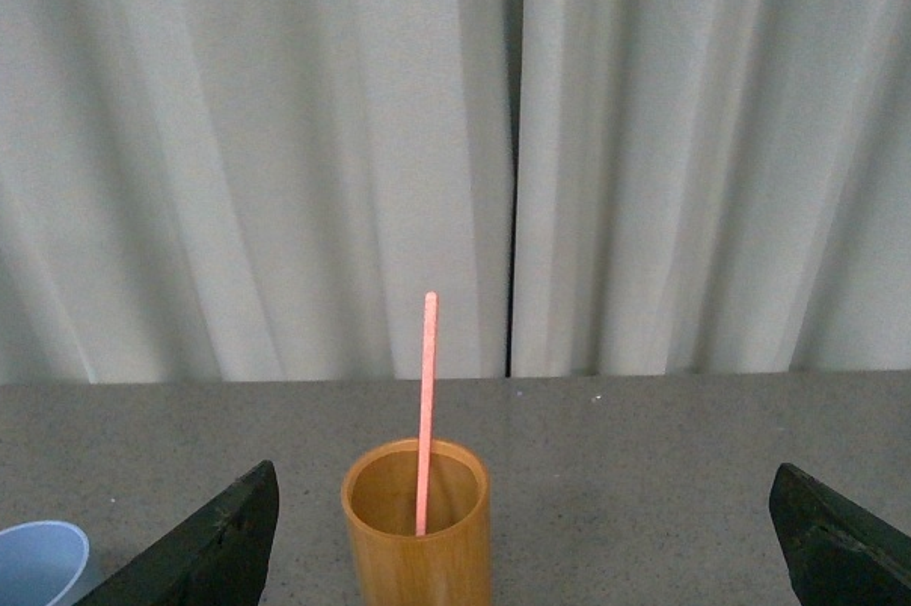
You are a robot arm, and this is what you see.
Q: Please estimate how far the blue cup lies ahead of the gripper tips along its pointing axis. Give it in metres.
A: 0.15 m
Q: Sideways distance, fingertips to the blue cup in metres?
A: left by 0.25 m
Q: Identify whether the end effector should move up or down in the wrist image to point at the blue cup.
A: down
